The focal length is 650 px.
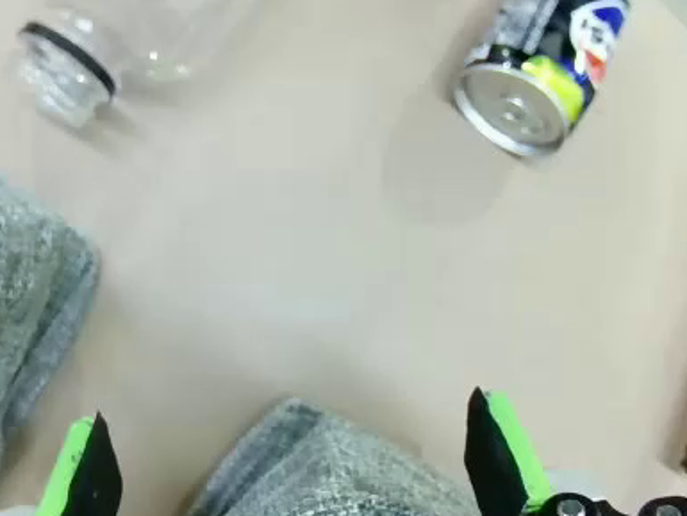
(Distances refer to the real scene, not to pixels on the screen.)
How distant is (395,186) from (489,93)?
2.19 inches

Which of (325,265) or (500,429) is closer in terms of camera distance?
(500,429)

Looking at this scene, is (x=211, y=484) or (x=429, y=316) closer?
(x=211, y=484)

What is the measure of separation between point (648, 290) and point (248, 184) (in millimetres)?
197

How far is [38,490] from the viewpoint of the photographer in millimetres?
222

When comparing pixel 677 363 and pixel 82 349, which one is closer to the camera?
pixel 82 349

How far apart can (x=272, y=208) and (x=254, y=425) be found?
0.09 metres

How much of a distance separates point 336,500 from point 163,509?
0.12 m

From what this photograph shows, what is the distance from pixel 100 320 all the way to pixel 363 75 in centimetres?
14.8

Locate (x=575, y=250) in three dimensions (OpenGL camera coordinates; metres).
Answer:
(0.107, 0.003, -0.288)

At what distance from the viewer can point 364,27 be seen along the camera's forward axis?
275mm

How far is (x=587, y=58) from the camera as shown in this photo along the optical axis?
25.0cm

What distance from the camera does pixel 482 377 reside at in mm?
270

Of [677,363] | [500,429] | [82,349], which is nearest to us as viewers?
[500,429]

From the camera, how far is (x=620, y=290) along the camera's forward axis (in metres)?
0.29

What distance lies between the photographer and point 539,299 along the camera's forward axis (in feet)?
0.92

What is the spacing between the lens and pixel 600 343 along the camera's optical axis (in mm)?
286

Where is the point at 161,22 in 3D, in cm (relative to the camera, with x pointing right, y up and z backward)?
(-7.4, 10.0, -25.4)

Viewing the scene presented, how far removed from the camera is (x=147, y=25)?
0.25 m

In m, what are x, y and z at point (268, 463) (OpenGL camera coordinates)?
(-0.027, -0.076, -0.231)

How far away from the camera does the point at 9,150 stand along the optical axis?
234 mm

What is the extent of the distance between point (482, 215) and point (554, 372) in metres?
0.08

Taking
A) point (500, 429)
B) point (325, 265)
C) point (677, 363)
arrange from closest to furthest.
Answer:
point (500, 429) → point (325, 265) → point (677, 363)
